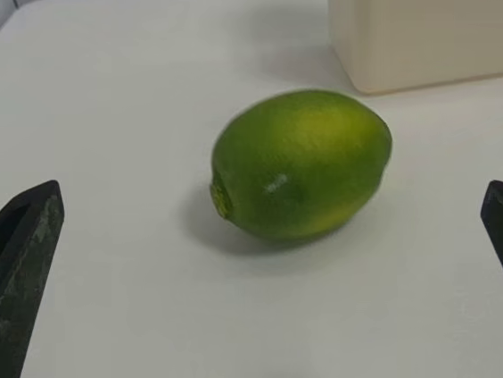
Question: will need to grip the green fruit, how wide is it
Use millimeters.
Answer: 81 mm.

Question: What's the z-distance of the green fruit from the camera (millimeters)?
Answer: 255 mm.

